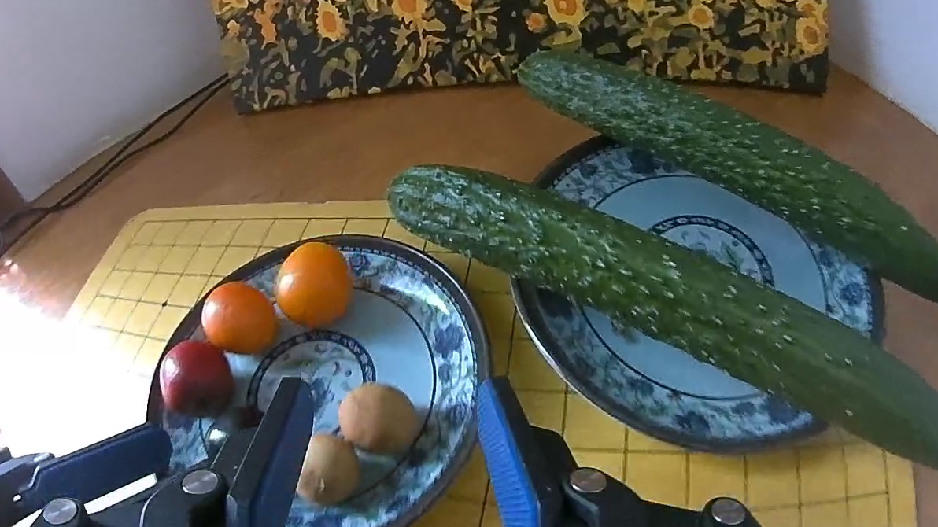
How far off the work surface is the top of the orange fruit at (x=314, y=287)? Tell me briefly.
It reaches 41mm.

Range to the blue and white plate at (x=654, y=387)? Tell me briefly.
Roughly 153mm from the viewpoint.

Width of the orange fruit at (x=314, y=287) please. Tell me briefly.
It measures about 31mm.

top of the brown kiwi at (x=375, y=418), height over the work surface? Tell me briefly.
It reaches 28mm.

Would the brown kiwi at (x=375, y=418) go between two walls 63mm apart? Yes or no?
Yes

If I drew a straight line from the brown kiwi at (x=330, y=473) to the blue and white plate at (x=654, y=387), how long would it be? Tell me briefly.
approx 116mm

